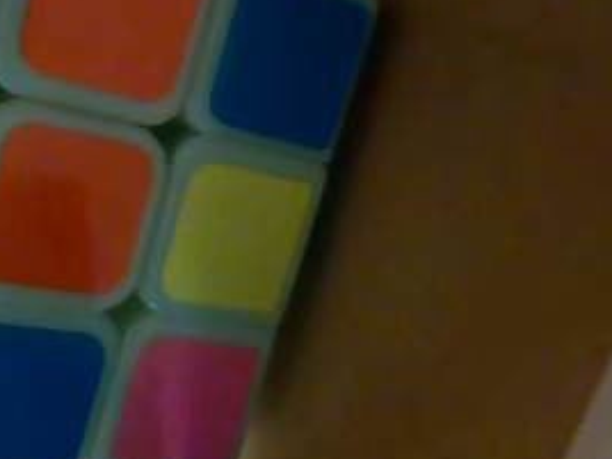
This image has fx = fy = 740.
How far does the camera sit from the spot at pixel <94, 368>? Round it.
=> 3 in
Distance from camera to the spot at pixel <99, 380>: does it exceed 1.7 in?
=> Yep
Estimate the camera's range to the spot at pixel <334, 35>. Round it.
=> 3 in
